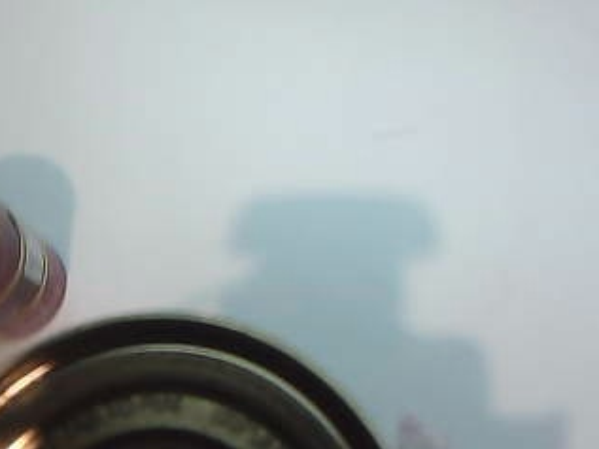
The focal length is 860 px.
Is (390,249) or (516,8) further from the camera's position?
(516,8)

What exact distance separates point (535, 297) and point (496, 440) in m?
0.068

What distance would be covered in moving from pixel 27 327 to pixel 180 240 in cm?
8.2

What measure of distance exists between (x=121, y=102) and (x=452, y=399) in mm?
219

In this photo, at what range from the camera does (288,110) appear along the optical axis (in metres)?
0.440

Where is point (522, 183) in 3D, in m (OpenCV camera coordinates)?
(0.109, -0.020, 0.428)

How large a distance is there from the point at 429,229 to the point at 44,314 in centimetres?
18.7

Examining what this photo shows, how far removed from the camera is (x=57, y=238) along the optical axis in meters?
0.424

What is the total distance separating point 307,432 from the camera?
0.309ft

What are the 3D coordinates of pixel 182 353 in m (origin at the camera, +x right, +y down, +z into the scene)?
(-0.013, 0.014, 0.094)

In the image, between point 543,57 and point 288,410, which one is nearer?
point 288,410

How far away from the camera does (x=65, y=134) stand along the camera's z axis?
438 mm

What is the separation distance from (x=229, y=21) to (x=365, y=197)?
121 mm

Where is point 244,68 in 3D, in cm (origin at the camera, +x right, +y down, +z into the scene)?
(-2.9, -8.2, 44.6)

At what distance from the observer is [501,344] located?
16.09 inches

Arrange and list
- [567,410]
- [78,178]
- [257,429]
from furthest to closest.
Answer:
[78,178] → [567,410] → [257,429]

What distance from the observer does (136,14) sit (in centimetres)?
45.5

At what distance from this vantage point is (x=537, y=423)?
0.400 m

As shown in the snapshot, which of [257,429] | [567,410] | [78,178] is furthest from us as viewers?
[78,178]

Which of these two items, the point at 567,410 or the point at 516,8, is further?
the point at 516,8

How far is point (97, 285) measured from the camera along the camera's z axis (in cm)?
41.8

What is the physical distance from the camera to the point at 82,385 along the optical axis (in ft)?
0.308

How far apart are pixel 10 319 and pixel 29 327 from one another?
2.3 centimetres
